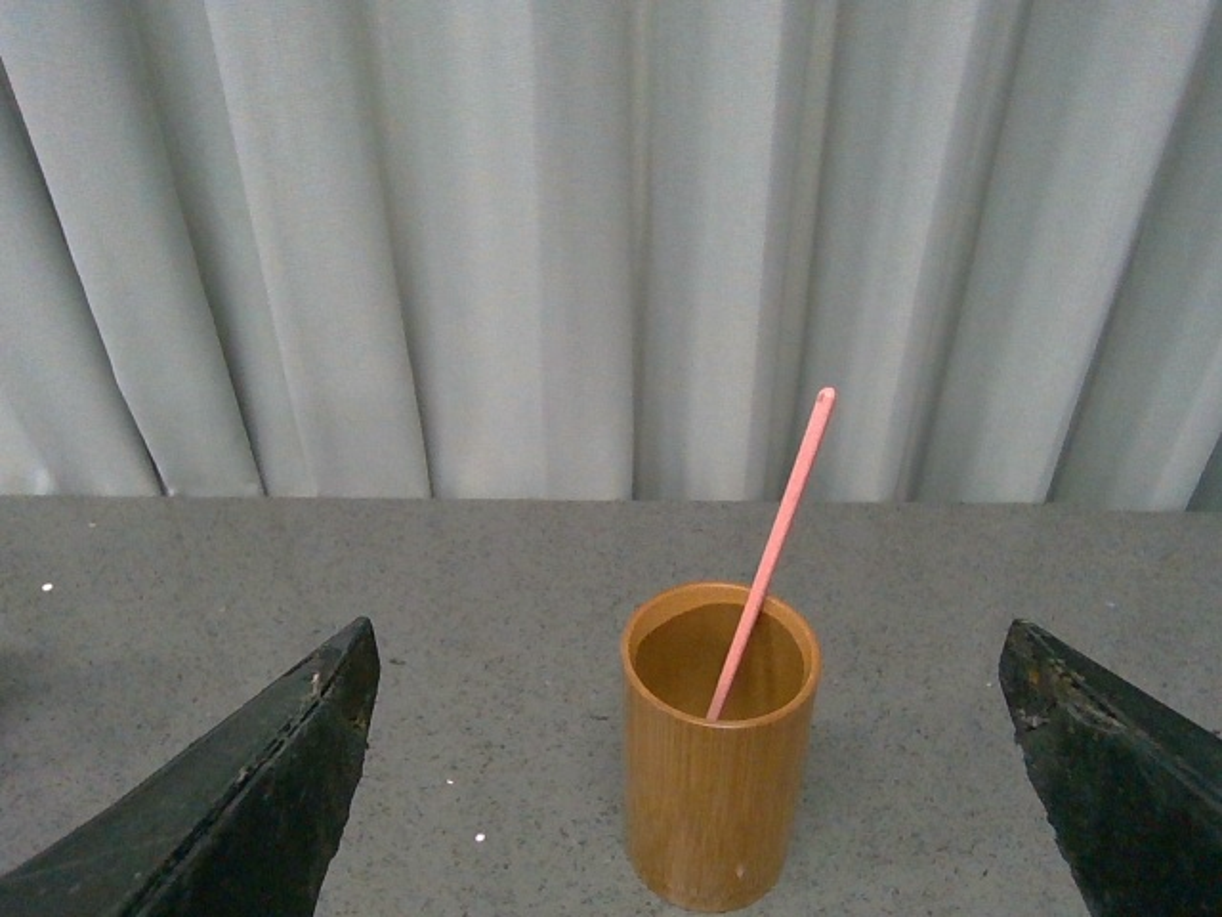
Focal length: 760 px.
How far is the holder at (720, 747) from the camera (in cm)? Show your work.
Physical span ≈ 7.3 cm
Opposite edges: (625, 746), (806, 746)
Span in the image = 806 − 625 = 181 px
Distance from the camera = focal length × physical span ÷ span in the image = 760 × 7.3 ÷ 181 = 30.7 cm
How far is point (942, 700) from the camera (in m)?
0.452
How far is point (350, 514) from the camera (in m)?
0.621
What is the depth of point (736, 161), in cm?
51.2
